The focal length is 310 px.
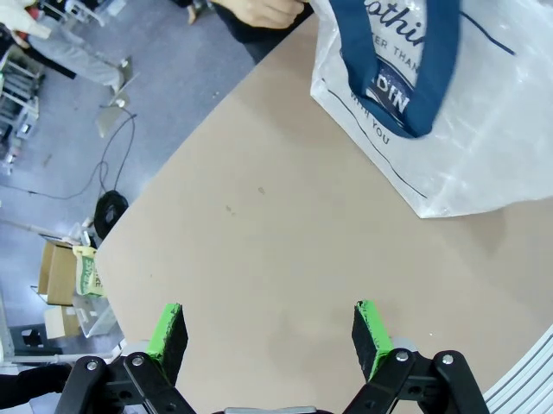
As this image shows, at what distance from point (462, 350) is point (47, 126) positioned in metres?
4.106

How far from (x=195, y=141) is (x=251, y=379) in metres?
0.394

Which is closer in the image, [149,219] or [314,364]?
[314,364]

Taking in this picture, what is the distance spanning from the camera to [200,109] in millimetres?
1773

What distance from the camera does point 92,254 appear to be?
153.7 centimetres

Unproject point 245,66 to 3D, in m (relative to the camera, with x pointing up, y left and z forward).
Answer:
(0.854, 0.181, 1.704)

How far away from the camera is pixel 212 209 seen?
1.557 feet

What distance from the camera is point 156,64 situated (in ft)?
6.952

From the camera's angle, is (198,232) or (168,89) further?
(168,89)

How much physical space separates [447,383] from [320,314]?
0.981ft

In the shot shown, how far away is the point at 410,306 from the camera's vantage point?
328 millimetres

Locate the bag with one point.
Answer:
[467, 120]

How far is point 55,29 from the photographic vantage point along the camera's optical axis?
148.8 centimetres

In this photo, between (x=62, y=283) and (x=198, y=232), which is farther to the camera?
(x=62, y=283)

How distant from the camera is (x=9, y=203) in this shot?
3.087m

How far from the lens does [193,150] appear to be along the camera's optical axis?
52.0 centimetres

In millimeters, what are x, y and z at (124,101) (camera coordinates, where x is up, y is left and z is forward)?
(884, 1213, 2197)

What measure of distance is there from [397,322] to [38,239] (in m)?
3.217
